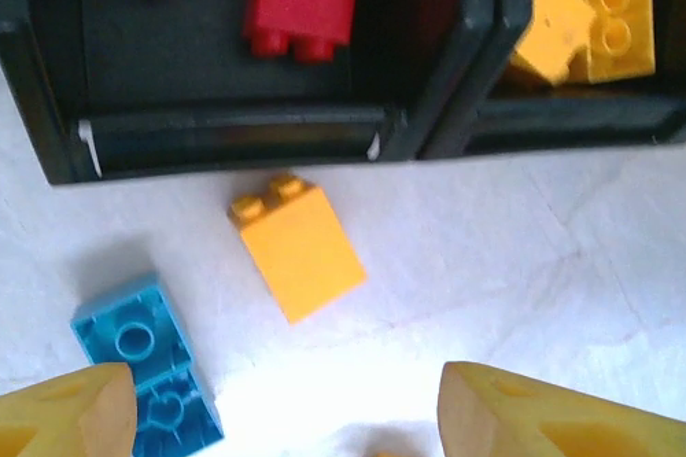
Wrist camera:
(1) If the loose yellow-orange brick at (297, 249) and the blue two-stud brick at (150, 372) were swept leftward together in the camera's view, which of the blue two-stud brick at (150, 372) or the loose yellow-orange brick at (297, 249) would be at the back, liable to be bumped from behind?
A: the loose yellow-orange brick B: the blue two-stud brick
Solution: A: the loose yellow-orange brick
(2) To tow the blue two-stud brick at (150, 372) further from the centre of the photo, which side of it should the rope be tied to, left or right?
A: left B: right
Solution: A: left
